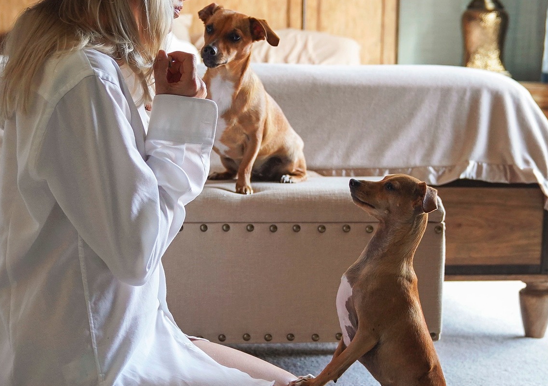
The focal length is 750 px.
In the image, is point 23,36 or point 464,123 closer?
point 23,36

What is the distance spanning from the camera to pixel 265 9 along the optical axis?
14.6 ft

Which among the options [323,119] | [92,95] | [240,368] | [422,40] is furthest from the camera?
[422,40]

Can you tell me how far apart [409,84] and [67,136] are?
142 centimetres

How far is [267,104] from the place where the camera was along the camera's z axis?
189 cm

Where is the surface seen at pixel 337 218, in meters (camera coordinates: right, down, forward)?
(0.15, 0.06, 1.82)

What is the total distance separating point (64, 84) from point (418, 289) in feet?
3.34

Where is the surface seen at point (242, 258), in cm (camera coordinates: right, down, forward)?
(-8, 16, 179)

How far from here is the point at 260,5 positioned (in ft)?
14.5

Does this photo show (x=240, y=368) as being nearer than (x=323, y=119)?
Yes

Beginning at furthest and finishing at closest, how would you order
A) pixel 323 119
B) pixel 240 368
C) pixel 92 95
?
pixel 323 119 → pixel 240 368 → pixel 92 95

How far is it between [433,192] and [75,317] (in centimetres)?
68

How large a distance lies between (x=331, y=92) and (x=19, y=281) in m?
1.31

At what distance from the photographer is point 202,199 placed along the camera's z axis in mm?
1762

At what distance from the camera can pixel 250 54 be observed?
5.94 feet

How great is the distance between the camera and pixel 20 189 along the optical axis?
1.12 metres

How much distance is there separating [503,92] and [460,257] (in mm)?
503

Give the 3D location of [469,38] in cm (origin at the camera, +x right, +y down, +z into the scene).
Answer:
(106, -84, 423)

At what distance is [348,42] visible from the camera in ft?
14.1

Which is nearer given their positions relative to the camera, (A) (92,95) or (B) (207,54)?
(A) (92,95)

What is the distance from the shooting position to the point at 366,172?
2289mm

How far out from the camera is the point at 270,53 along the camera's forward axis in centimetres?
404

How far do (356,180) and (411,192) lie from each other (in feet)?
0.34
